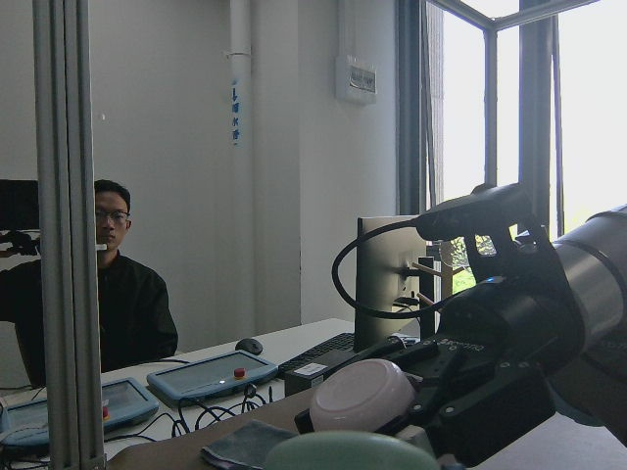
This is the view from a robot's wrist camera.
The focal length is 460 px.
Q: camera to point (572, 181) longer than camera to point (430, 279)?
A: Yes
Q: How far back from the lens is point (301, 135)?
A: Looks like 7.9 ft.
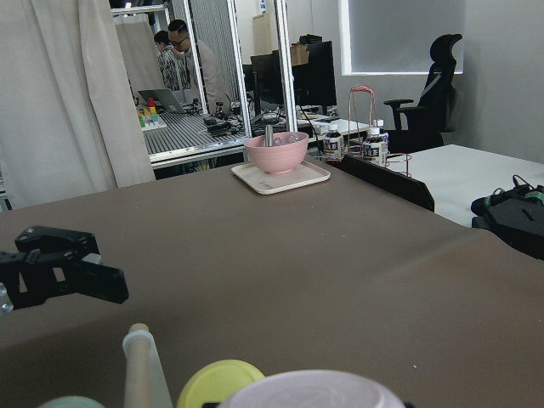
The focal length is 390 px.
Q: camera to point (436, 393) longer than camera to point (48, 99)?
A: No
Q: How far back from the lens is point (484, 374)?
A: Looks like 1.3 ft.
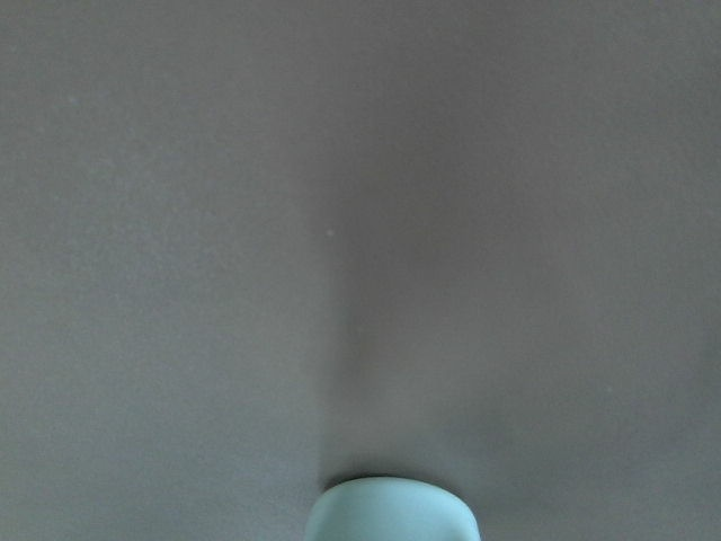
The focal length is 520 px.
Q: camera to point (696, 517) longer than camera to point (24, 374)?
A: Yes
Q: How far back from the lens is point (119, 466)?
A: Looks like 0.6 ft.
